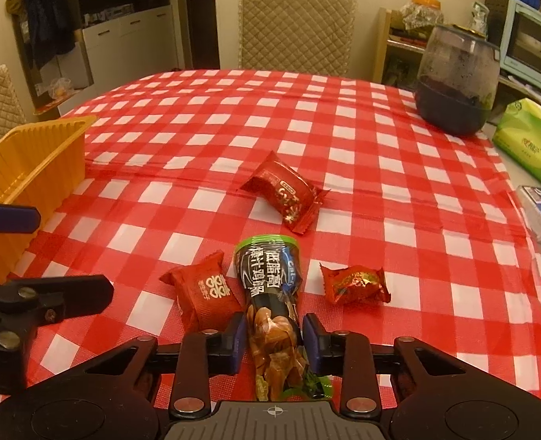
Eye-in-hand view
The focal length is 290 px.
<question>What's the z-distance of pixel [164, 261] from the camera? Answer in centimeters.</question>
<answer>21cm</answer>
<question>depth from camera for pixel [38, 205]
Answer in centimeters.</question>
<answer>22cm</answer>
<question>Which has the lower depth value, pixel [75, 84] or pixel [378, 200]?</question>
<answer>Pixel [378, 200]</answer>
<question>whether pixel [362, 298] is farther from the viewer than pixel [272, 169]</question>
<answer>No</answer>
<question>Judging from the image, how far is pixel [164, 261] from pixel [362, 298]? Answer in centimeters.</question>
<answer>14cm</answer>
